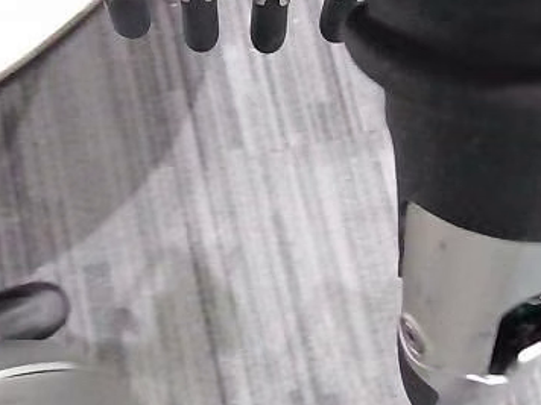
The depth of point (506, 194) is 0.063m.
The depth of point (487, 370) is 0.083m.
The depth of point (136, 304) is 0.576m.
